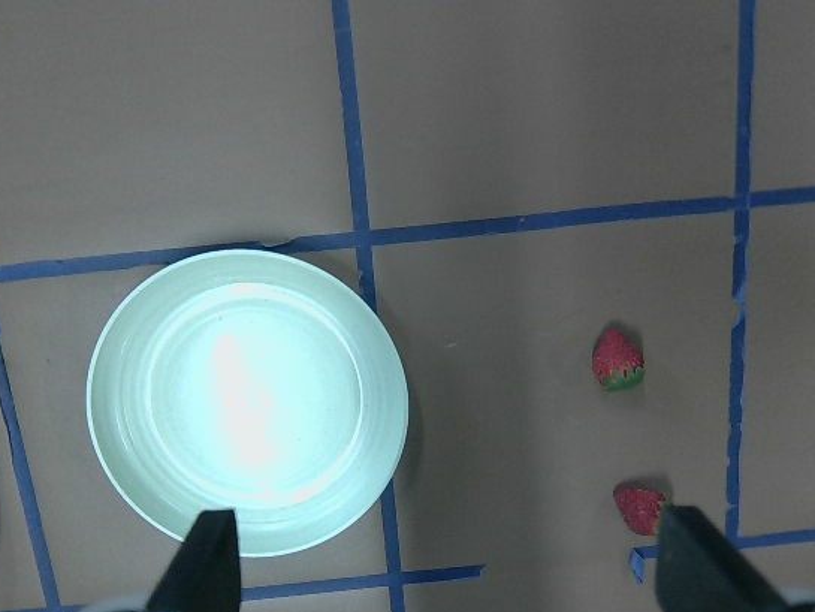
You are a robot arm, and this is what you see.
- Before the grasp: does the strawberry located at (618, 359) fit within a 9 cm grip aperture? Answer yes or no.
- Yes.
